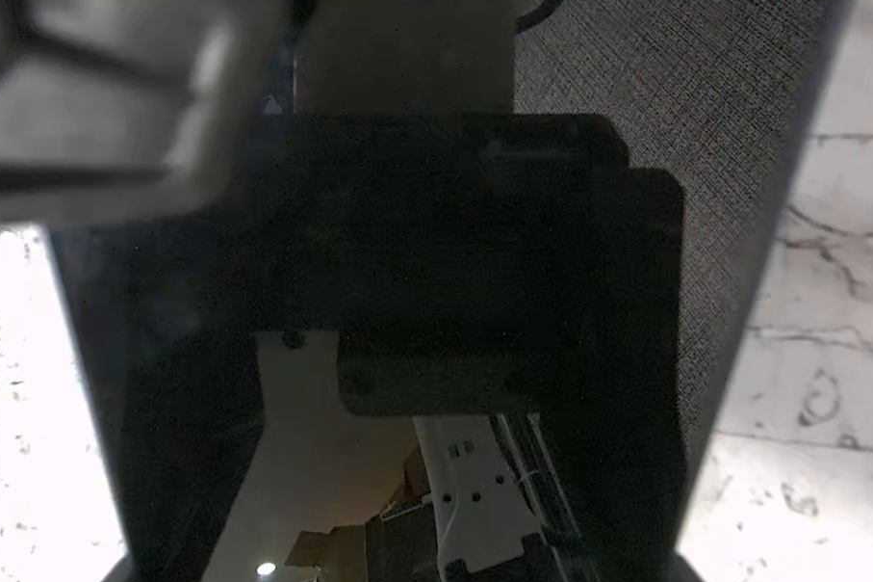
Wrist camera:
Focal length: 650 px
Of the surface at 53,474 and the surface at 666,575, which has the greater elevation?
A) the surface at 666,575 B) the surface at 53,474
A)
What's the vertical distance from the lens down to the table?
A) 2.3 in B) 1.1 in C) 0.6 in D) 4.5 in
D)
